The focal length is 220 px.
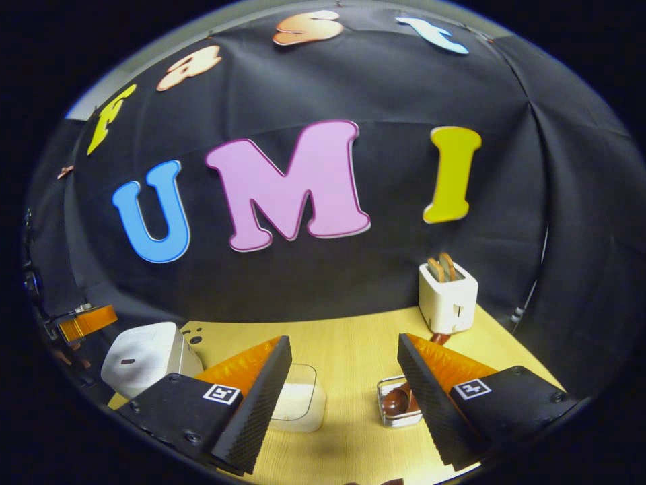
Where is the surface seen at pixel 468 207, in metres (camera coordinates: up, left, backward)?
(0.119, -0.410, -0.507)

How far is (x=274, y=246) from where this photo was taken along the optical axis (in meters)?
0.534

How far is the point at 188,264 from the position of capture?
1.820 feet

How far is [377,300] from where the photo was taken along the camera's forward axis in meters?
0.633

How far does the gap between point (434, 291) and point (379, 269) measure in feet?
0.562

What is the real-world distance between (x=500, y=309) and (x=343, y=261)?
62.8 cm

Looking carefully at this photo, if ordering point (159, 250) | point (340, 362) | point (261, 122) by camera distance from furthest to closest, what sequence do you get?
point (159, 250) > point (340, 362) > point (261, 122)

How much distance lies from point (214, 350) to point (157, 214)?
505 mm

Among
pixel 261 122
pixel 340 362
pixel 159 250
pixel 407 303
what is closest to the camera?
pixel 261 122

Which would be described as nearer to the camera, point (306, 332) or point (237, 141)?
point (237, 141)

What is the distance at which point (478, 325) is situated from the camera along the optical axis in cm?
44.4

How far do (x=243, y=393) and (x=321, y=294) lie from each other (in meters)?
0.562

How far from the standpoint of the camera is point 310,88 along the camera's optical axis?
1.254ft

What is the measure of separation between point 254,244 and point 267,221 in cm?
7.9

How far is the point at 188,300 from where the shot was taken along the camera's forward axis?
2.088 feet

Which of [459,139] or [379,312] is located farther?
[379,312]

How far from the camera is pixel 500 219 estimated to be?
0.489 m

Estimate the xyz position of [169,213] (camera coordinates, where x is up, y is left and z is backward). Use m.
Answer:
(0.094, 0.425, -0.479)

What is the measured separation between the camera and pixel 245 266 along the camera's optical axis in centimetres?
56.4

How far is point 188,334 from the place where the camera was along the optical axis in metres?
0.655

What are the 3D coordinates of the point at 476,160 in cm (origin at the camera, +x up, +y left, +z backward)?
(26.3, -41.9, -44.4)

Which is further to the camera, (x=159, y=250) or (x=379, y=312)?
(x=379, y=312)

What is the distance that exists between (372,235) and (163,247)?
0.604 m
